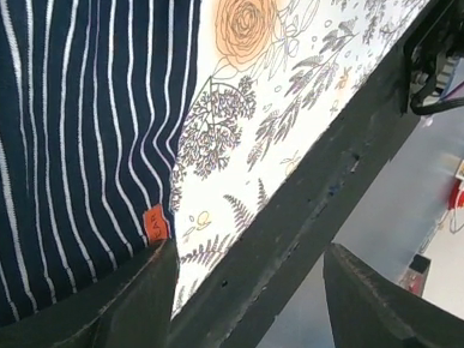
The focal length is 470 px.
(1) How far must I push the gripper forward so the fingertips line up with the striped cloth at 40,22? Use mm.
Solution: 6 millimetres
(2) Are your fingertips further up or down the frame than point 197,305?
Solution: Up
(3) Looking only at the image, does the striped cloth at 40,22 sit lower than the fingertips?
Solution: No
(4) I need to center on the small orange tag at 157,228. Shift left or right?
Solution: Left
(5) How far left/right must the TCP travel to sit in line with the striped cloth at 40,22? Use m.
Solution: 0.042 metres to the left
